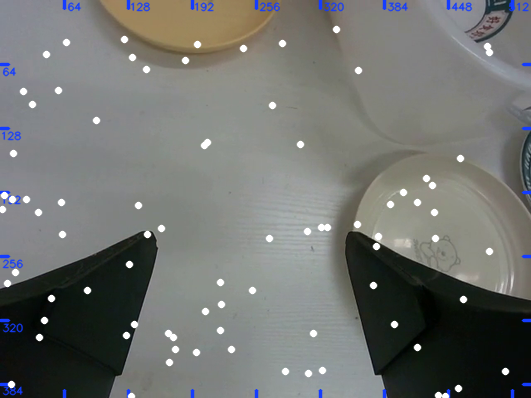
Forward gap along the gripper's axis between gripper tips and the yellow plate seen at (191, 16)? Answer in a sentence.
Looking down the gripper's axis, the fingertips are behind the yellow plate seen at (191, 16) by 28.8 cm.

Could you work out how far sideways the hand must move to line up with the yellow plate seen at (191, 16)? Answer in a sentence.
Relative to the jaws, the side-to-side position of the yellow plate seen at (191, 16) is 7.4 cm to the left.

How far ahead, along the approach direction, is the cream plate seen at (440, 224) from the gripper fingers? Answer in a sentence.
For the fingertips to be even with the cream plate seen at (440, 224), the arm must advance 10.4 cm.

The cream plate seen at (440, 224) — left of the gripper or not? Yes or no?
no

